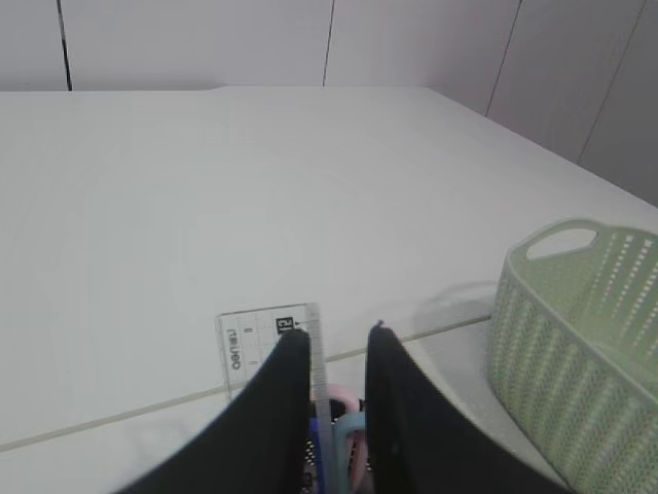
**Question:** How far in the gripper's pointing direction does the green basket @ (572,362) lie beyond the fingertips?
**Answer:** Only counting the approach direction, the green basket is forward of the fingertip plane by 113 millimetres.

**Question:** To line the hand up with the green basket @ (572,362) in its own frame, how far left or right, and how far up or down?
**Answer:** In gripper coordinates, pointing the fingers straight at the green basket @ (572,362) calls for a shift of 117 millimetres to the right and 79 millimetres down.

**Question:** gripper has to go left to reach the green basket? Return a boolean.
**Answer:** False

